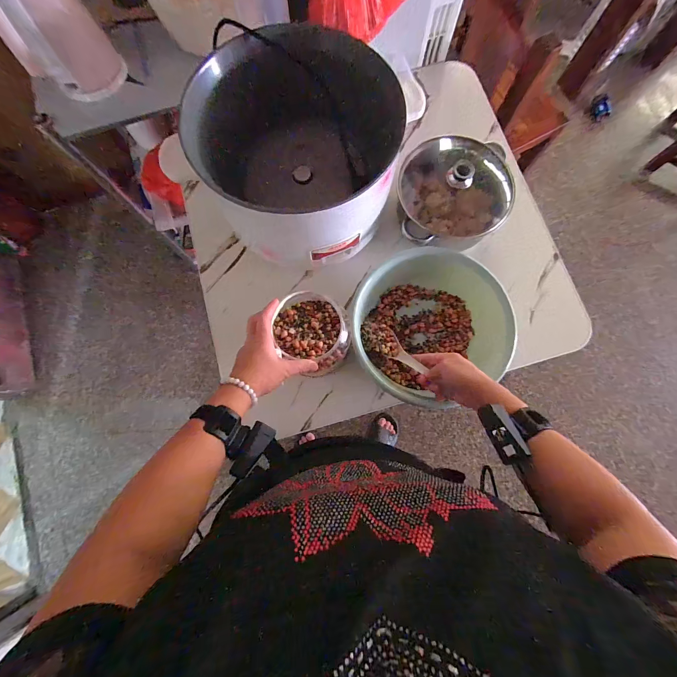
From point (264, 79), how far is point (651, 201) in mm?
2182

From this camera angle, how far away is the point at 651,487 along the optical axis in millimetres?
1269

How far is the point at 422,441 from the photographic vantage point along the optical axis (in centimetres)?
53.9

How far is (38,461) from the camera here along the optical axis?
1305 mm

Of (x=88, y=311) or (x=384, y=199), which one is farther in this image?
(x=88, y=311)

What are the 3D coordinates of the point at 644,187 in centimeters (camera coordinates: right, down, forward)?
(168.6, -82.9, 170.7)

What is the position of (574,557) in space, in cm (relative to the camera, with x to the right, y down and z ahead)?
(24.4, 22.6, 32.0)

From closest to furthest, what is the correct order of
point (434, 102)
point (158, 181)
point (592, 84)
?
point (434, 102) → point (158, 181) → point (592, 84)

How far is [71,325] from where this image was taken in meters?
1.431

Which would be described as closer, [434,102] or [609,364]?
[434,102]

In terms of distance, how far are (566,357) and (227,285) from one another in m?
1.459

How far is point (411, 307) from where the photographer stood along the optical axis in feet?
2.219

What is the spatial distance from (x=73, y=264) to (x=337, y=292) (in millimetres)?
1422

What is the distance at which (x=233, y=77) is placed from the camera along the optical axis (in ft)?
1.698

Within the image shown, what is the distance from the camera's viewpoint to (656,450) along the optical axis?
1.291 metres

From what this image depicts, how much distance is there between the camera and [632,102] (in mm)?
1771

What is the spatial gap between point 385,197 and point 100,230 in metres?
1.477

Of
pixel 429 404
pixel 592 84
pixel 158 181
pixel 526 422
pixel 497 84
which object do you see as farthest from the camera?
pixel 592 84

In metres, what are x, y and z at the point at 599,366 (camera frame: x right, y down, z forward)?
(1.170, 0.127, 1.390)

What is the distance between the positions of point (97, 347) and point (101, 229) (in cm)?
55.0

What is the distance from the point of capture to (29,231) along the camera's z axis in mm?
1338

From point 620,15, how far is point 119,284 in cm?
257.3

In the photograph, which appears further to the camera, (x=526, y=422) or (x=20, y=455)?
(x=20, y=455)
